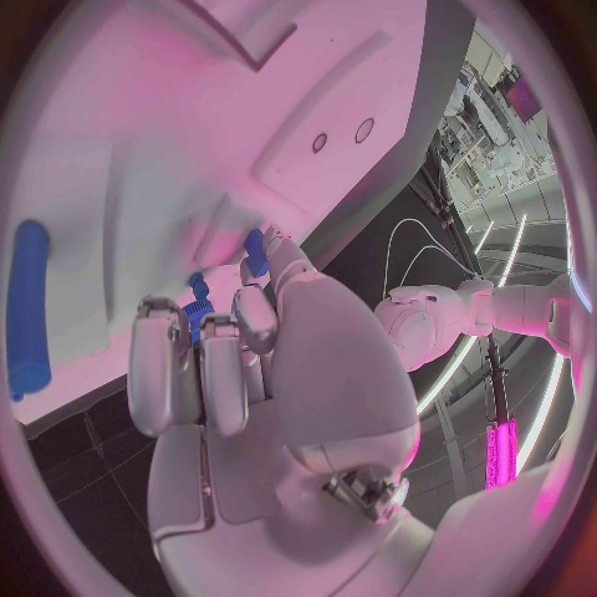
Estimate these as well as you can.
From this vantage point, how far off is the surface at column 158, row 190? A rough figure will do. about 6 cm
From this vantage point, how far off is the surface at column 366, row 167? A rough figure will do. about 17 cm
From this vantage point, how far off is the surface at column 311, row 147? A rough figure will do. about 9 cm
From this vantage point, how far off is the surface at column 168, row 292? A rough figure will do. about 11 cm
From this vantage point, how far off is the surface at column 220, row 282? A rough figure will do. about 17 cm
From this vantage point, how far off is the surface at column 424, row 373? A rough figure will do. about 94 cm
